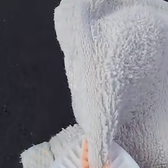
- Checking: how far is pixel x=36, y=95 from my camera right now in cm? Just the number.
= 15.5
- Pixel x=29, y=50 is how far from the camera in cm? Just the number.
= 16.7
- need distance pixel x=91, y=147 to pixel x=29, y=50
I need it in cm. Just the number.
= 7.8
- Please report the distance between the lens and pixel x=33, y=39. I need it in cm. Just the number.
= 17.0
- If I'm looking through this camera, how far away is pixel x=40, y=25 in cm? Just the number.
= 17.5
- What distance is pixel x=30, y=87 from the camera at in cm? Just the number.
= 15.7
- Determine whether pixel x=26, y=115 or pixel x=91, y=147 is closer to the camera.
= pixel x=91, y=147
